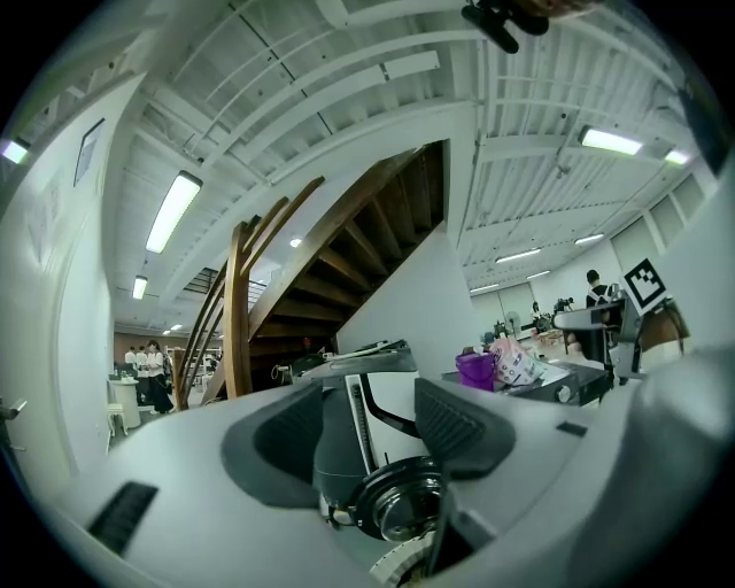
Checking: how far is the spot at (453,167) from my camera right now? 1.13 m.
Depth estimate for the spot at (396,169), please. 1.00 m.
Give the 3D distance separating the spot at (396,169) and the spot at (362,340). 1.87 m.
